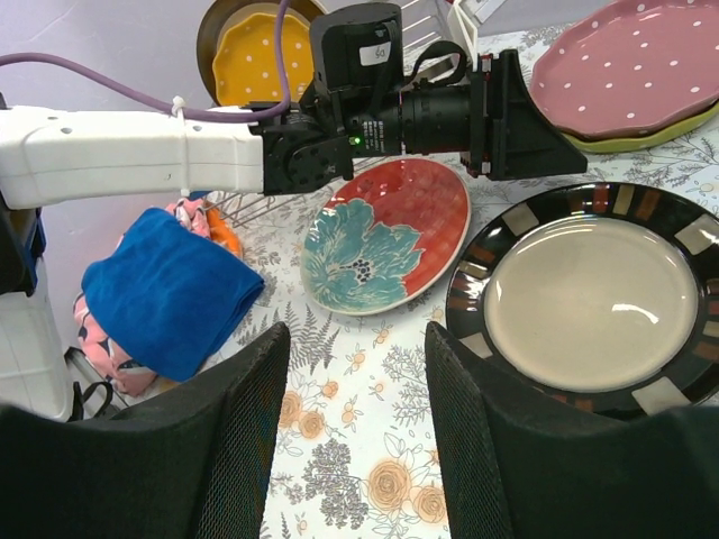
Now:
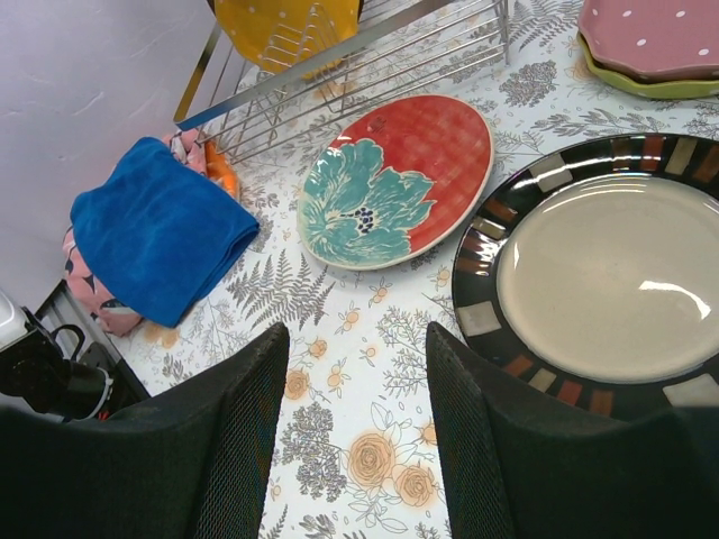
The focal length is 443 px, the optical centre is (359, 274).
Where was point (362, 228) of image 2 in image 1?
[361, 277]
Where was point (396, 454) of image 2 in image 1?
[411, 477]
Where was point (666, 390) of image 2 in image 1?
[635, 393]
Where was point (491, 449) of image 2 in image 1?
on the gripper
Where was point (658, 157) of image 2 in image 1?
[606, 202]
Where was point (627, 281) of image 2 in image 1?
[593, 305]
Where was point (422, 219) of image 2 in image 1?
[414, 266]
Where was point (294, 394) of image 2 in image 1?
[311, 433]
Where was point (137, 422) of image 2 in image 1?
on the gripper
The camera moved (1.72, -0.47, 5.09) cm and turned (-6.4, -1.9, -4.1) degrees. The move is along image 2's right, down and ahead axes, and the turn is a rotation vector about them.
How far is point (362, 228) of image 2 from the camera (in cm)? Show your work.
In image 1: (361, 277)
Lens distortion: small
Corrected for the turn = (361, 277) rotated by (6.4, 1.9, 4.1) degrees = (377, 228)
Disparity in x = 377 - 362 = 15 px
Pixels from centre = 377 - 359 = 18 px
Depth = (focal length * move right - pixels from centre * move ahead) / disparity = (443 * 1.72 - 18 * 5.09) / 15 = (761.96 - 91.62) / 15 = 670.34 / 15 = 44.7 cm
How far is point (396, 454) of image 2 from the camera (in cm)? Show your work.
In image 1: (411, 477)
Lens distortion: small
Corrected for the turn = (411, 477) rotated by (6.4, 1.9, 4.1) degrees = (411, 424)
Disparity in y = 424 - 454 = -30 px
Pixels from centre = 424 - 274 = 150 px
Depth = (focal length * move down - pixels from centre * move ahead) / disparity = (443 * (-0.47) - 150 * 5.09) / (-30) = (-208.21 - 763.5) / (-30) = -971.71 / (-30) = 32.4 cm
